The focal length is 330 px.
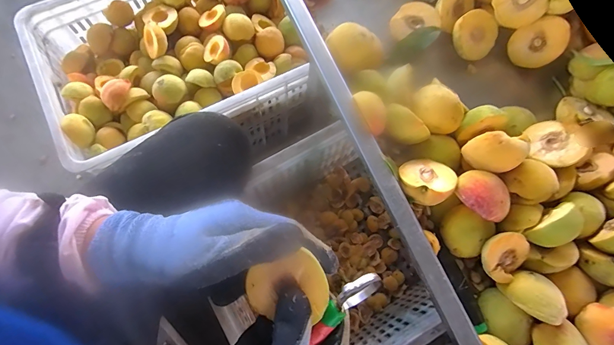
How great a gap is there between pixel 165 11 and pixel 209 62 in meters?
0.15

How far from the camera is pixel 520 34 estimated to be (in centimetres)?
45.6

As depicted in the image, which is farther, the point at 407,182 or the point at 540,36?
the point at 540,36

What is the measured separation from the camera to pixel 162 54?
655 millimetres

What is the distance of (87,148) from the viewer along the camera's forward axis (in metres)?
0.60

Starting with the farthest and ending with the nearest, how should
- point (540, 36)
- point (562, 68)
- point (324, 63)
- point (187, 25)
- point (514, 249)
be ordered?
point (187, 25)
point (562, 68)
point (540, 36)
point (324, 63)
point (514, 249)

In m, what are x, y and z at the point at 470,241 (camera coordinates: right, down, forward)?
(0.176, 0.075, 0.360)

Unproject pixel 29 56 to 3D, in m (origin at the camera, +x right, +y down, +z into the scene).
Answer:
(-0.518, -0.217, 0.604)

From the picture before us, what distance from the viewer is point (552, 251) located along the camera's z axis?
361mm

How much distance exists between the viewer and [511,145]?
13.54 inches

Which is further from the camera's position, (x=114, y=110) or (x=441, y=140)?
(x=114, y=110)

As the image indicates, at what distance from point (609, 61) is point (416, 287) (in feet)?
1.79

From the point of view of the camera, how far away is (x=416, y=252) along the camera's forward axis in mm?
341

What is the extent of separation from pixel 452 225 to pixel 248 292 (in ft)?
0.80

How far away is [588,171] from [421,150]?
0.20 m

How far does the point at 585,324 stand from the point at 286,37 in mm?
671

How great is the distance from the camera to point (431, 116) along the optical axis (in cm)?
39.4

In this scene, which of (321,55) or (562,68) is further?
(562,68)

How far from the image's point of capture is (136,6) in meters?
0.72

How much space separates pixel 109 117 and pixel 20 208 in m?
0.43

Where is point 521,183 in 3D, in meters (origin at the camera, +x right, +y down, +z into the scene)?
(0.229, 0.012, 0.361)

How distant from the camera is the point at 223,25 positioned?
2.212 ft

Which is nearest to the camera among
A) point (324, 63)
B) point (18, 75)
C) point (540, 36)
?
point (324, 63)
